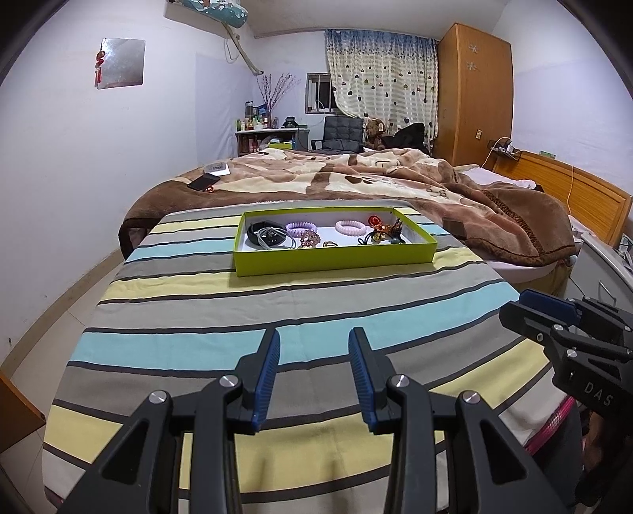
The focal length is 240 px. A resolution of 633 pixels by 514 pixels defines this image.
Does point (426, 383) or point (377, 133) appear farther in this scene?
point (377, 133)

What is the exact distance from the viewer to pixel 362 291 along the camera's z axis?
0.895ft

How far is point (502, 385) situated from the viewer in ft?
0.500

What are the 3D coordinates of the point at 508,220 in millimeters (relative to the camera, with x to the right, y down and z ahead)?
(710, -185, 656)

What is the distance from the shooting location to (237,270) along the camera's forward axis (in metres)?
0.284

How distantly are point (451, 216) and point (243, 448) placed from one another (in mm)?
862

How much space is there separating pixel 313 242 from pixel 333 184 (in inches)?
26.33

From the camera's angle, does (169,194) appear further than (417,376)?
Yes

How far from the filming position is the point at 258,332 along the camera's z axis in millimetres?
217

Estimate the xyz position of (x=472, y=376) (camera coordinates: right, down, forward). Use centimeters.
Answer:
(14.0, 9.2, 16.5)

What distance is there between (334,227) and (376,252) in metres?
0.134

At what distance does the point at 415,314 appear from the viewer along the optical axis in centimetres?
24.1

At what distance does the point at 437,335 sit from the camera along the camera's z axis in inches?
8.44

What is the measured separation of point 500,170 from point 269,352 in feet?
7.312

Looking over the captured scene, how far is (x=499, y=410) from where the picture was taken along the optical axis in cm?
13.3

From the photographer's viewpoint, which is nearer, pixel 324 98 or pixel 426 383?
pixel 426 383

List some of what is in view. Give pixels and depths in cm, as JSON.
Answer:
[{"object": "chair", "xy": [342, 132], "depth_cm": 235.3}, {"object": "wardrobe", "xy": [472, 95], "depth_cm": 127.8}, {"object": "phone", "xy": [203, 182], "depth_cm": 87.9}, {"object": "brown blanket", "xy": [395, 174], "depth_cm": 113.5}, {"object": "black watch", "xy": [269, 236], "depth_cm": 35.0}, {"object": "striped cloth", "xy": [277, 300], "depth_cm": 25.6}]

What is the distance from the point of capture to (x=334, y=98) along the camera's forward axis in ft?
7.464
